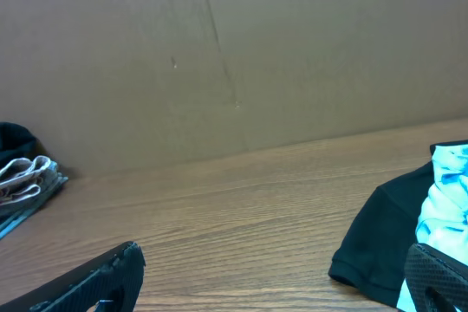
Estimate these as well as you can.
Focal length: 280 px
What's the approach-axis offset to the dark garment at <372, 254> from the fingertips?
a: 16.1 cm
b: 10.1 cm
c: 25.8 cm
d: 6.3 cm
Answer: a
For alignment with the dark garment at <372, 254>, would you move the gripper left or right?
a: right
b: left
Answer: a
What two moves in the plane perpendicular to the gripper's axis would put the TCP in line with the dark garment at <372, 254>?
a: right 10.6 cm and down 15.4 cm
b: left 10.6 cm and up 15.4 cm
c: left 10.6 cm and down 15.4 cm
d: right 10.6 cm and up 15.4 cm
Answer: a
